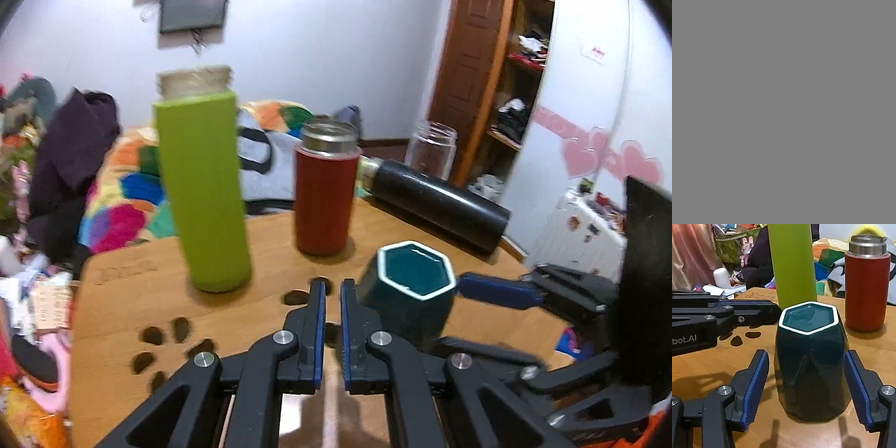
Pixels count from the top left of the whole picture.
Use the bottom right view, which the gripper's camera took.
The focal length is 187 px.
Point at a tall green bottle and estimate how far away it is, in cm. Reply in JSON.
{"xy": [792, 259], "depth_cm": 25.3}
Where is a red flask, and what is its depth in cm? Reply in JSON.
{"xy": [866, 286], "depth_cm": 22.1}
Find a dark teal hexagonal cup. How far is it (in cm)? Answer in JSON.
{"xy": [811, 364], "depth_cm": 12.0}
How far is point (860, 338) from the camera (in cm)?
24.5
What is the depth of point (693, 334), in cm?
8.6
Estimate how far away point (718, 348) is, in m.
0.25
